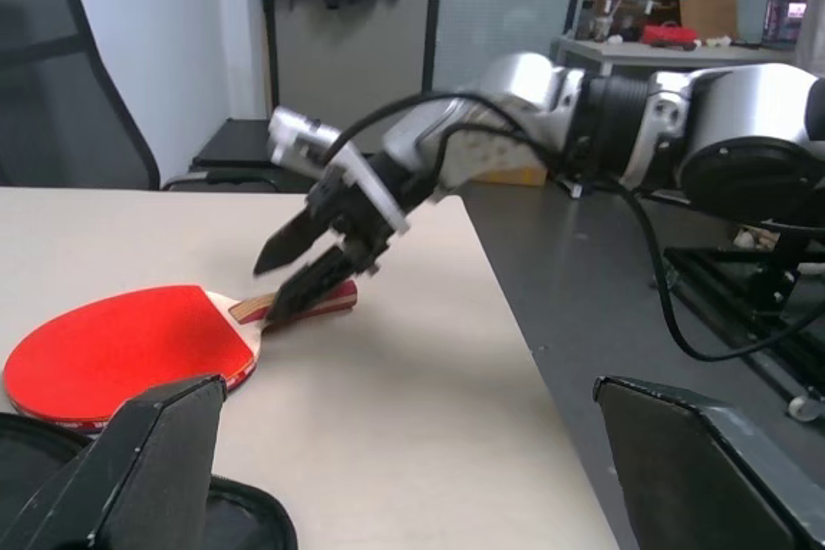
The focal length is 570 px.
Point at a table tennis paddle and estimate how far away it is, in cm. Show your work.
Pixel: (96, 356)
Opposite edges: (8, 394), (266, 313)
Size in pixels = √((266 - 8)² + (394 - 313)²) = 270 px
Actual size ≈ 17.4 cm
Distance from the camera = focal length · actual size / size in pixels = 570 · 17.4 / 270 = 36.7 cm
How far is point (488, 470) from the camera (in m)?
0.321
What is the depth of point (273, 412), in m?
0.358
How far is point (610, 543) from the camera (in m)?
0.283
